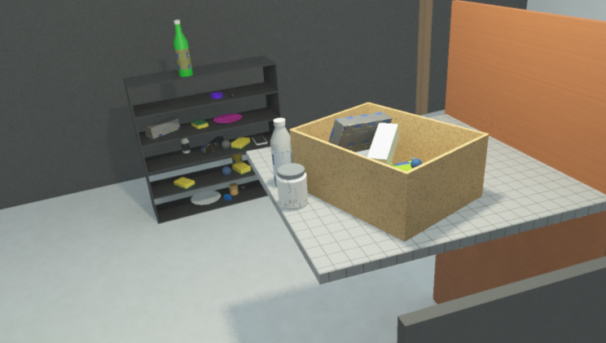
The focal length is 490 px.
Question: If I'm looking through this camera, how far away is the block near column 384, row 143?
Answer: Approximately 1.25 m.

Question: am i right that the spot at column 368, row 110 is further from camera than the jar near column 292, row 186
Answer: Yes.

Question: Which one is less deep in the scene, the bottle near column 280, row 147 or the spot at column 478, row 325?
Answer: The spot at column 478, row 325.

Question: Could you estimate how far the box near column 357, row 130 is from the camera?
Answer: Approximately 1.27 m.

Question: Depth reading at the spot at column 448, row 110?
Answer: Approximately 1.82 m.

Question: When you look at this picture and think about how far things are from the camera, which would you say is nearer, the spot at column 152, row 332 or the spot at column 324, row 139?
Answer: The spot at column 324, row 139.

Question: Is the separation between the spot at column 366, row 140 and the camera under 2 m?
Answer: Yes.

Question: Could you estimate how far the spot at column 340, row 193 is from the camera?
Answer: Approximately 1.23 m.

